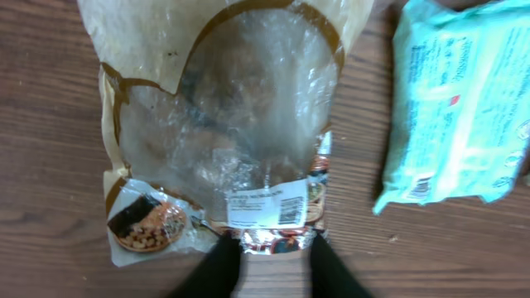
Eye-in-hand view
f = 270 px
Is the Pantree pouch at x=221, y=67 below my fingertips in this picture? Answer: no
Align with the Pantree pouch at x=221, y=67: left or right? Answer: left
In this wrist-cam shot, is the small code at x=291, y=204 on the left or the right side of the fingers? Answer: right
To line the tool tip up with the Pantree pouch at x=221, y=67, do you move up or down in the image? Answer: up
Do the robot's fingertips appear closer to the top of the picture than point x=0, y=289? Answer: yes
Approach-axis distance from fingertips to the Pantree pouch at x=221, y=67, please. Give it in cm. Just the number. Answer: 5.4
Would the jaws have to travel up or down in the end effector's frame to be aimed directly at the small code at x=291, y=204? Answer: down
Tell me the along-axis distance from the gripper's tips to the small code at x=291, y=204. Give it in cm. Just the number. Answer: 6.4
